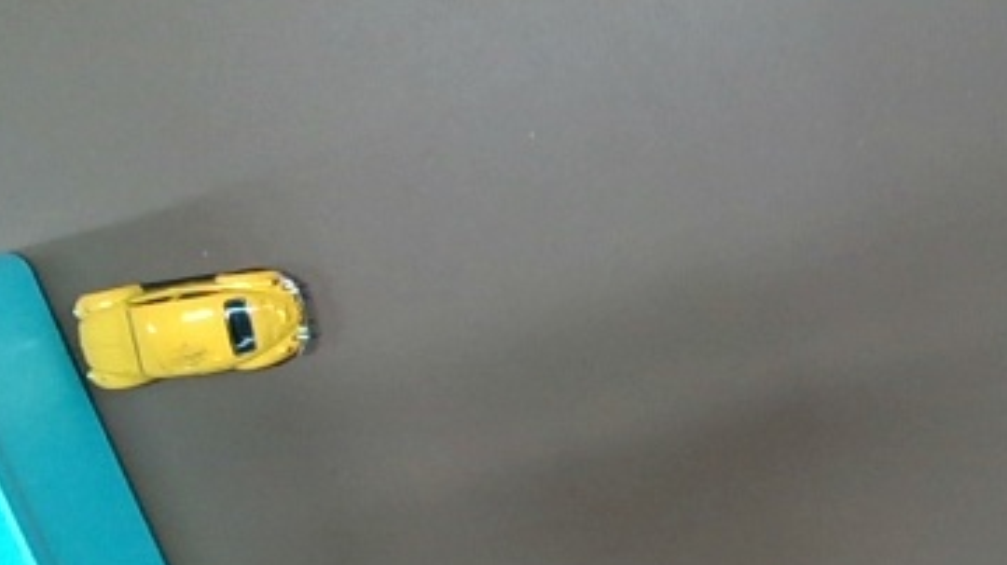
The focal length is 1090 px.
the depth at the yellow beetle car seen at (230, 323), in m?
0.494
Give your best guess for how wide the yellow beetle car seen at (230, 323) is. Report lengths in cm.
4.4
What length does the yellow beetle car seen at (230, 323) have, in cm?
10.3
